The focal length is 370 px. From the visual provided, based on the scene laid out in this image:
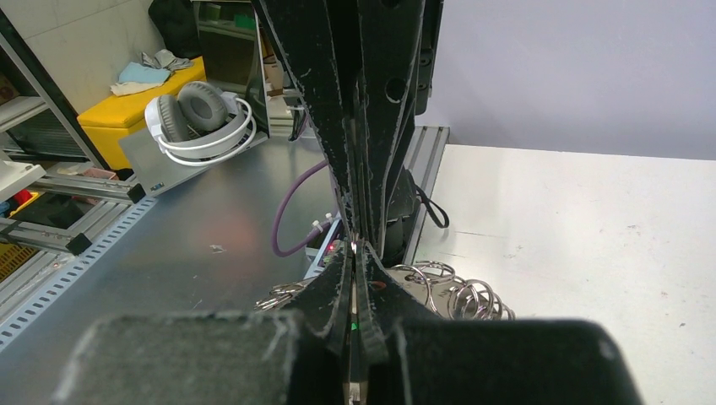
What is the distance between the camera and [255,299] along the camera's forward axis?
45.3 cm

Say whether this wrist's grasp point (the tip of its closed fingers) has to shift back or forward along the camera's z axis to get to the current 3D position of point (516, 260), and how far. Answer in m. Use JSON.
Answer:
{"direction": "forward", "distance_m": 0.290}

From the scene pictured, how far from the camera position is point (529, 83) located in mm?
586

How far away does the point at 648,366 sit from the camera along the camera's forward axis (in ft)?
1.08

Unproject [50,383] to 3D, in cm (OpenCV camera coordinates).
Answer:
(-34.6, 20.0, 40.5)

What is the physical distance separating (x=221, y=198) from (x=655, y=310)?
0.60m

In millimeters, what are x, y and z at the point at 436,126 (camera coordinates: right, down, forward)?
(148, -150, 695)

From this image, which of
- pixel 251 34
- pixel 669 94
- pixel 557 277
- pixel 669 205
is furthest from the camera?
pixel 251 34

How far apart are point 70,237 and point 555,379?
708mm

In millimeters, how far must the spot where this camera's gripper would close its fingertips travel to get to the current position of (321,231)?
383

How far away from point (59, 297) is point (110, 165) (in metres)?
2.21

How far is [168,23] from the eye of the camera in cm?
248.8

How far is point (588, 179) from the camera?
0.53m

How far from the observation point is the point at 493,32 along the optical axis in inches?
21.87

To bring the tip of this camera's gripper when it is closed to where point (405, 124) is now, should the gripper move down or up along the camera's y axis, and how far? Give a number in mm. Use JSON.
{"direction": "up", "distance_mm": 58}

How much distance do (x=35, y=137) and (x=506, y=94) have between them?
2908 millimetres

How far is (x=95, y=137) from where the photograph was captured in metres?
2.17

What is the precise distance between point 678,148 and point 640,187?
5.74 inches

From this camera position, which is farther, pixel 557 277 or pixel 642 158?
pixel 642 158

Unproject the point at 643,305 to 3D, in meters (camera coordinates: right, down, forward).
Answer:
(0.296, 0.103, 0.375)

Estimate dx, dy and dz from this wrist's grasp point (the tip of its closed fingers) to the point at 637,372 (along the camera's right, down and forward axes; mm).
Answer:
(256, 134, 180)

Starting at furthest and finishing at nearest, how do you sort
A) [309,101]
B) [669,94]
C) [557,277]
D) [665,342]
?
[669,94]
[557,277]
[665,342]
[309,101]

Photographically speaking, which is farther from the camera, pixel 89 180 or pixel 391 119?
pixel 89 180

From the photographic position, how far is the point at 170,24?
2.49 meters

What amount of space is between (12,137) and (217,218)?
276.0 centimetres

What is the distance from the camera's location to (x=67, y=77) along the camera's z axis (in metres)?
2.08

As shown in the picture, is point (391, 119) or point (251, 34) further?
point (251, 34)
